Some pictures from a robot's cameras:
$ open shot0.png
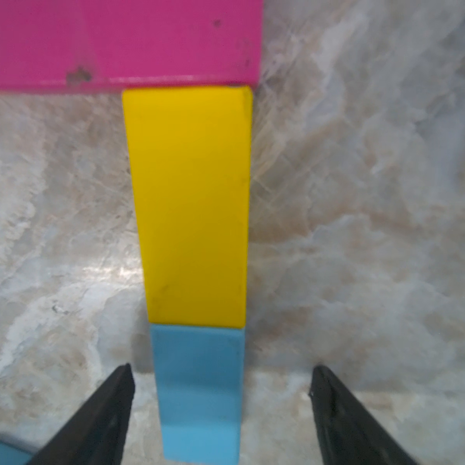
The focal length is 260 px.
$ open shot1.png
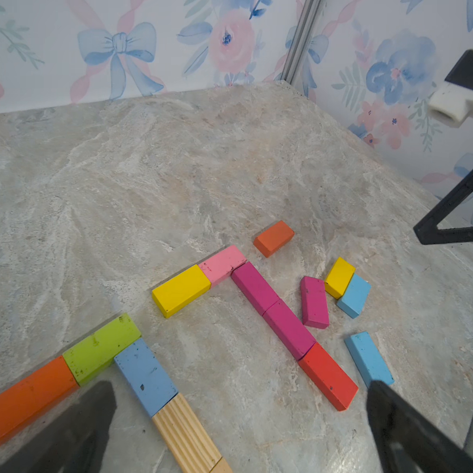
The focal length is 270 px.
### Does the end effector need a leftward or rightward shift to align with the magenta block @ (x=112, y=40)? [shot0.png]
left

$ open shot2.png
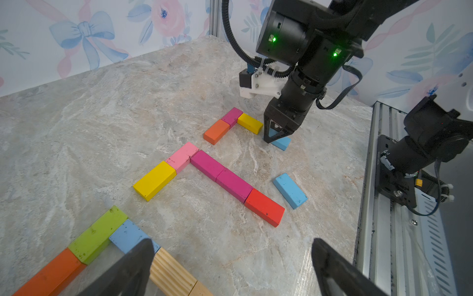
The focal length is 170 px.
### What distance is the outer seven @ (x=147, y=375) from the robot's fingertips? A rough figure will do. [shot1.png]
18 cm

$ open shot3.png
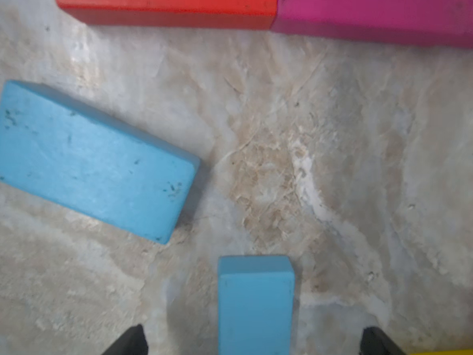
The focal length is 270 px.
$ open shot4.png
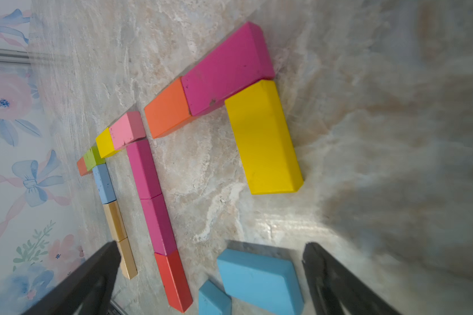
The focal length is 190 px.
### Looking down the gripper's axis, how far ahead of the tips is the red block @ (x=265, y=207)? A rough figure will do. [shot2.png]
14 cm

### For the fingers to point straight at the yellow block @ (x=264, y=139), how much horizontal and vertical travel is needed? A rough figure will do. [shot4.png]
3 cm to the right / 4 cm up

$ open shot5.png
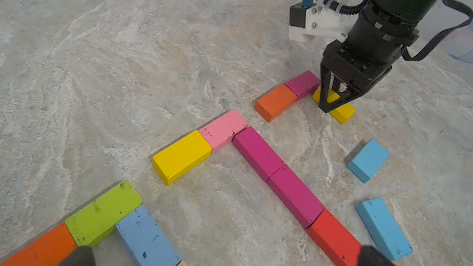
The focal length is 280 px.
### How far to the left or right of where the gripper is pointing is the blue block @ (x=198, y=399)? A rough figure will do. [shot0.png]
1 cm to the left

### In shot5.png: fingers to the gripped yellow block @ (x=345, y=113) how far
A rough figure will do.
35 cm

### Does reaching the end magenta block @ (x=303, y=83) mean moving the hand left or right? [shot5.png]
right

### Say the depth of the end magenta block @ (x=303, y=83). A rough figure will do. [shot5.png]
42 cm

